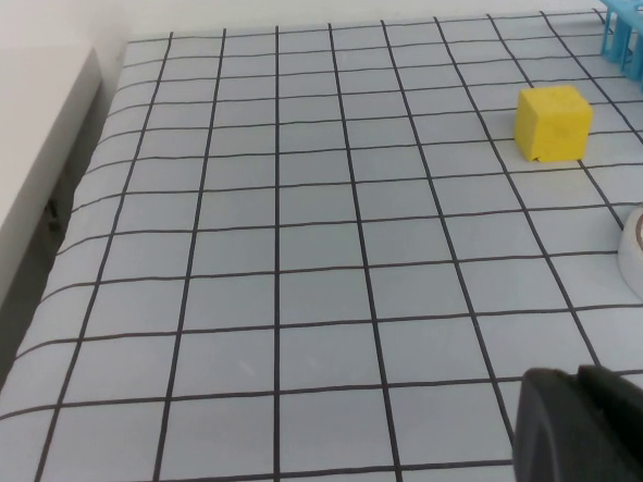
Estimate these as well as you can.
The nearer to the camera, of pixel [186, 204] and pixel [601, 113], is pixel [186, 204].
Of pixel [435, 481] and pixel [300, 133], the one farther from the camera is pixel [300, 133].
From where the picture was taken, pixel [618, 333] is about 0.333 metres away.
Looking through the camera, pixel [173, 336] is about 0.343 metres away.
Pixel [494, 314] lies at roughly 0.347 metres from the camera.
